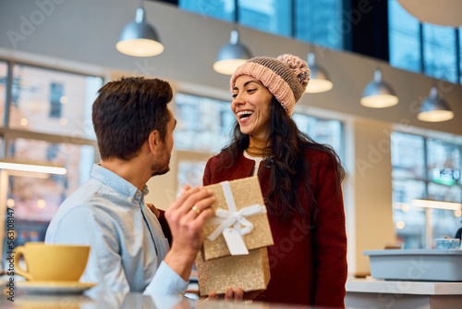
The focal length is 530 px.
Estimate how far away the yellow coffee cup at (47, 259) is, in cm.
90.8
